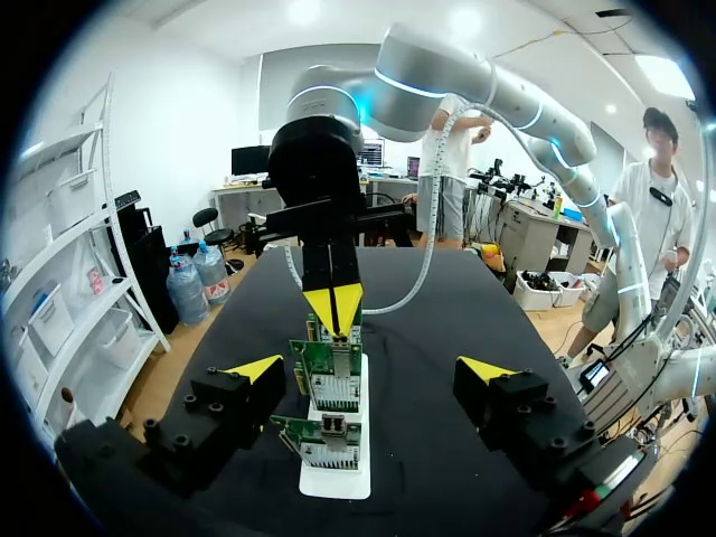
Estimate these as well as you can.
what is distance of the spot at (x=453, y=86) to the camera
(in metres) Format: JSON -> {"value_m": 0.204}
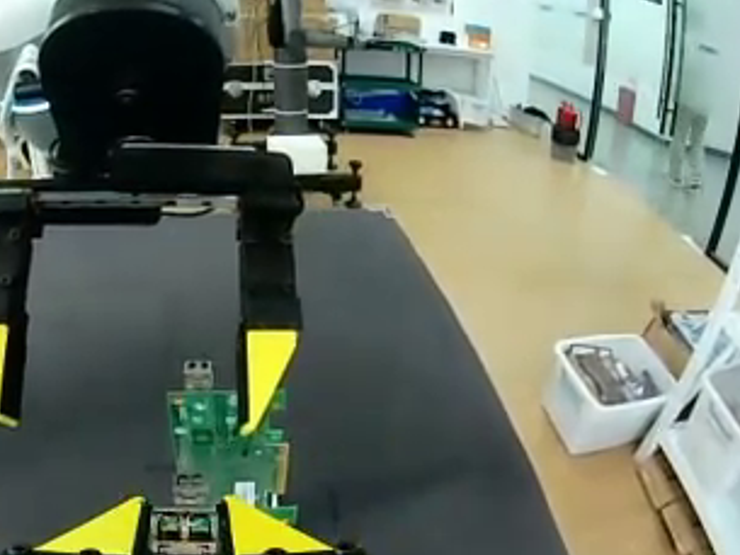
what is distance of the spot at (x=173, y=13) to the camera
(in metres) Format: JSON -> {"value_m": 0.142}
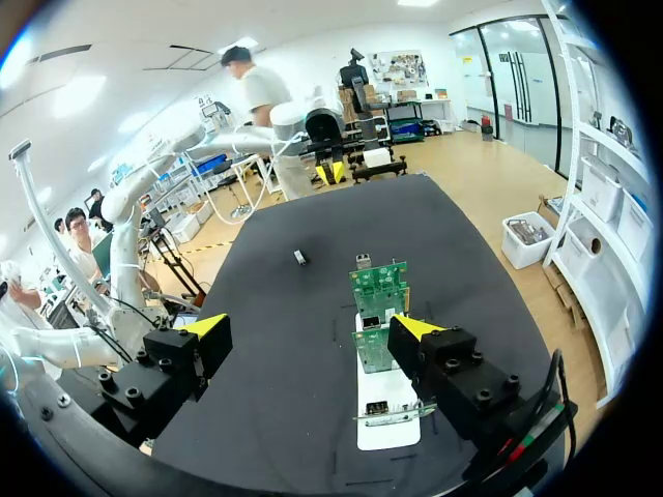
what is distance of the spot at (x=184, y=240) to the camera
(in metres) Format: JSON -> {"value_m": 2.789}
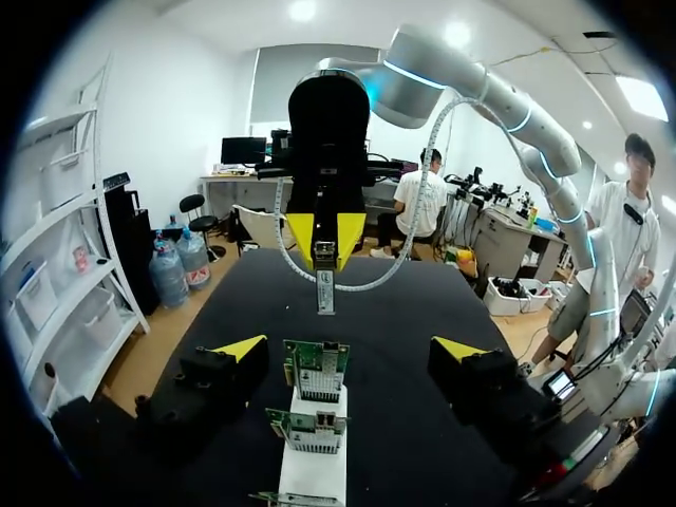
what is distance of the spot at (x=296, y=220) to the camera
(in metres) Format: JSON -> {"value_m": 0.167}
